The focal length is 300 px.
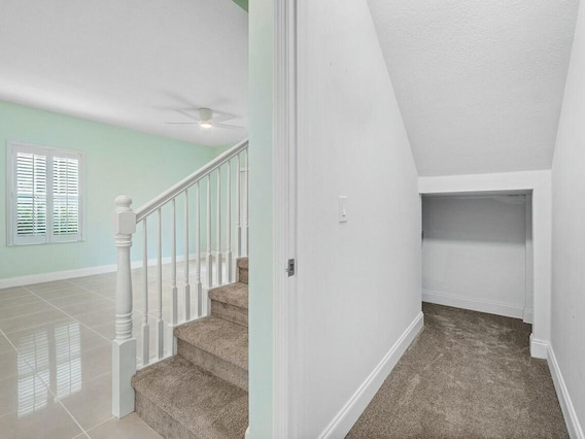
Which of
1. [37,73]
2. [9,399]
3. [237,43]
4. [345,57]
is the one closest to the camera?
[345,57]

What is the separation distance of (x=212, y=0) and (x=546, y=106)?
7.50 feet

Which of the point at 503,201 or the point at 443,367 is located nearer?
the point at 443,367

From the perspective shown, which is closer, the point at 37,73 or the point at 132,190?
the point at 37,73

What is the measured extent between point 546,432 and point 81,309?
3975mm

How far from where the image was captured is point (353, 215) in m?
1.48

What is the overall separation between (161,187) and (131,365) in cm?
487

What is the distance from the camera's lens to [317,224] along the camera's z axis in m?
1.19

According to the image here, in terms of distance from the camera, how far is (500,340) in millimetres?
2354

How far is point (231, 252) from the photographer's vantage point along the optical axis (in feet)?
7.80

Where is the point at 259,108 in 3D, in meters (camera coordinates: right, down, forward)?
(-0.13, -0.42, 1.15)

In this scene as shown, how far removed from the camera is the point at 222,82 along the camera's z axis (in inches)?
139

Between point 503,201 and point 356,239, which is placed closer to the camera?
point 356,239

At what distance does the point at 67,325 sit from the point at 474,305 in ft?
13.1

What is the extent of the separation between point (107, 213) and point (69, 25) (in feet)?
11.1

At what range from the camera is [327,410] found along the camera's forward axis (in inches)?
50.7

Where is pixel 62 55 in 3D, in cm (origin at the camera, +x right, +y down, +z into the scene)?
(-215, -154, 291)

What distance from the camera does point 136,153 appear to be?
5.62 metres

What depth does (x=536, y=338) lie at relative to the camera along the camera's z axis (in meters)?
2.08

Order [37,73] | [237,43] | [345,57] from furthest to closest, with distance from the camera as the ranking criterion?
[37,73]
[237,43]
[345,57]

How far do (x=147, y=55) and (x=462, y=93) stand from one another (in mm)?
2759

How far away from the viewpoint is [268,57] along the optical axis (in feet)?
3.62

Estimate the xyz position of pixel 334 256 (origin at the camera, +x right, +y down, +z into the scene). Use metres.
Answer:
(0.19, 0.16, 1.31)
